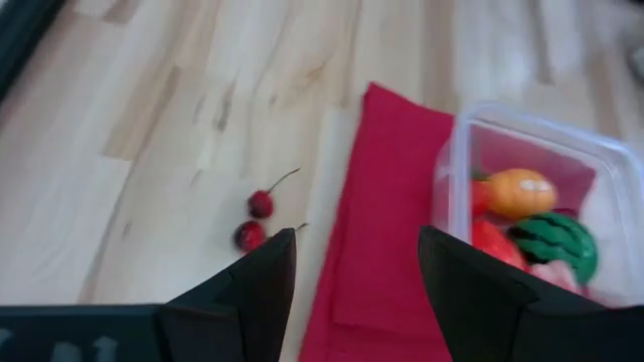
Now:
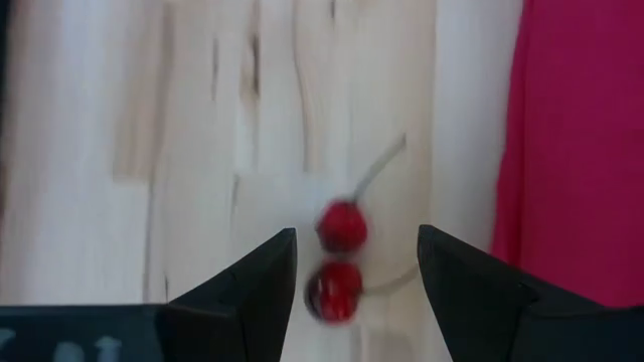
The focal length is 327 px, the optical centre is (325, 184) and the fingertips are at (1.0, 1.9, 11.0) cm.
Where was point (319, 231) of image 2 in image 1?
[247, 207]
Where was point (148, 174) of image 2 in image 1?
[133, 157]
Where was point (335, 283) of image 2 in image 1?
[253, 233]
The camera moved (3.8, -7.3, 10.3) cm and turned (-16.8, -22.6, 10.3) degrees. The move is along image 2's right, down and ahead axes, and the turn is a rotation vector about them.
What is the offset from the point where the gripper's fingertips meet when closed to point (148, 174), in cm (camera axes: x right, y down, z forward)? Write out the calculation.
Match in image 1: (133, 157)
Lens distortion: small
Corrected for the turn = (133, 157) rotated by (16.8, 22.6, -10.3) degrees = (265, 87)
Parallax in x = 265 − 148 = 117 px
Pixels from centre = 265 − 325 = -60 px
Depth = (focal length × move right − pixels from centre × move ahead) ÷ parallax = (327 × 3.8 − (-60) × 10.3) ÷ 117 = (1242.6 − (-618)) ÷ 117 = 1860.6 ÷ 117 = 15.9 cm
Right of the camera = (x − centre x) × depth ÷ focal length = (148 − 325) × 15.9 ÷ 327 = -8.6 cm
Down from the camera = (y − centre y) × depth ÷ focal length = (174 − 184) × 15.9 ÷ 327 = -0.5 cm
From the fingertips = (right, down, depth) − fingertips = (-8.6, -0.5, 15.9) − (1.0, 1.9, 11.0) = (-9.6, -2.4, 4.9) cm
Between the fingers? no
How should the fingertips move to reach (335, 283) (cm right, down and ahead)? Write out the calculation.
Match in image 1: (253, 233)
Lens distortion: small
Corrected for the turn = (253, 233) rotated by (16.8, 22.6, -10.3) degrees = (385, 136)
Parallax in y = 136 − 283 = -147 px
Pixels from centre = 136 − 184 = -48 px
Depth = (focal length × move down − pixels from centre × move ahead) ÷ parallax = (327 × (-7.3) − (-48) × 10.3) ÷ (-147) = (-2387.1 − (-494.4)) ÷ (-147) = -1892.7 ÷ (-147) = 12.9 cm
Right of the camera = (x − centre x) × depth ÷ focal length = (335 − 325) × 12.9 ÷ 327 = 0.4 cm
Down from the camera = (y − centre y) × depth ÷ focal length = (283 − 184) × 12.9 ÷ 327 = 3.9 cm
From the fingertips = (right, down, depth) − fingertips = (0.4, 3.9, 12.9) − (1.0, 1.9, 11.0) = (-0.6, 2.0, 1.9) cm
Between the fingers? no
